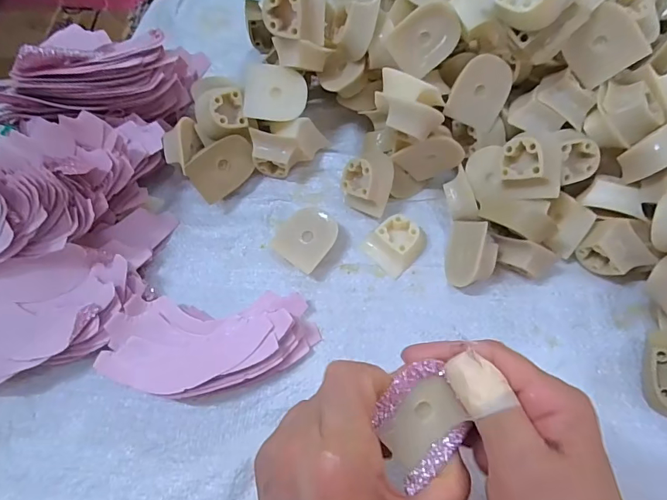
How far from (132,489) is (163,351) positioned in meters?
0.09

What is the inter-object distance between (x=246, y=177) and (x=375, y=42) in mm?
148

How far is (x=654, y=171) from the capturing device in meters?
0.28

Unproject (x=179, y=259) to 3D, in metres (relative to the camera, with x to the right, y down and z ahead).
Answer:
(-0.128, 0.007, 0.352)

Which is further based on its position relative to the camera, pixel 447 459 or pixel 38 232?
pixel 38 232

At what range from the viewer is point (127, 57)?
0.32 meters

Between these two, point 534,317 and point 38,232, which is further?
point 534,317

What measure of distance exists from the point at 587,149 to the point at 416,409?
22.6cm

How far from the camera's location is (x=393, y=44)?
31.1 cm

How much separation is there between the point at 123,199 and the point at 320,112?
0.615ft

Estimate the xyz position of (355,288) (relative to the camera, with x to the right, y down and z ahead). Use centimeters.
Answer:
(1.7, 3.0, 33.9)

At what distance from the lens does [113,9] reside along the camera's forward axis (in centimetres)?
45.7

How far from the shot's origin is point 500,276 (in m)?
0.34

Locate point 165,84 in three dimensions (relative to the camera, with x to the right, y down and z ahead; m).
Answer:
(-0.134, -0.132, 0.338)

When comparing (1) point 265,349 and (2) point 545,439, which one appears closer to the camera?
(2) point 545,439

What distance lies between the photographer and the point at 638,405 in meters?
0.30

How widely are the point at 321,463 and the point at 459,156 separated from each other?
24.0cm

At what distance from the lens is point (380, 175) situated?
1.095ft

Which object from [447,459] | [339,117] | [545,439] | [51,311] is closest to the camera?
[545,439]

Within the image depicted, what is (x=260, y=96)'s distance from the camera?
1.121ft

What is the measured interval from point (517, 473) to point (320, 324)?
0.581ft

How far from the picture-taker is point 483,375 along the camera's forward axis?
0.664 ft

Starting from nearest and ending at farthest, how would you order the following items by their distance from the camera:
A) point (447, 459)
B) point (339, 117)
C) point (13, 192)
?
point (447, 459), point (13, 192), point (339, 117)
